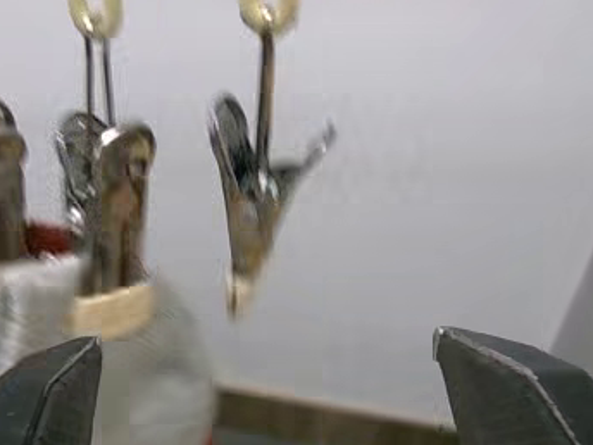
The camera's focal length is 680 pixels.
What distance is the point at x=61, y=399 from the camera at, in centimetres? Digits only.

7.8

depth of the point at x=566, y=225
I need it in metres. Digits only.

0.894

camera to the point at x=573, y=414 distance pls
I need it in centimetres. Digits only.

7.5

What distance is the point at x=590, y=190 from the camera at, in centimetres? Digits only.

87.1

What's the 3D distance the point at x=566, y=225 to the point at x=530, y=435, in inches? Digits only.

34.3

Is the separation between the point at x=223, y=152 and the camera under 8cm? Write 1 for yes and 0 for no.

0

